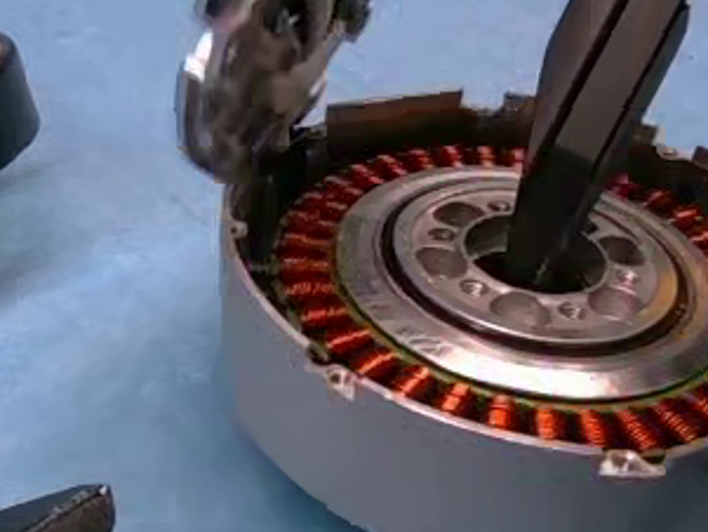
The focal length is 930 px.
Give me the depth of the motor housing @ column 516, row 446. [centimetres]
9.9 centimetres

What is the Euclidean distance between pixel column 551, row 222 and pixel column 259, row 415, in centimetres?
4.7 centimetres

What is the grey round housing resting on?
The grey housing is on a light blue surface.

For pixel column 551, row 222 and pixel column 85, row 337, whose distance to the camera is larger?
pixel column 85, row 337

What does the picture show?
An open round motor with a ring of copper coils inside a grey housing sits on a light blue surface, with a dark gripper finger reaching into its centre.

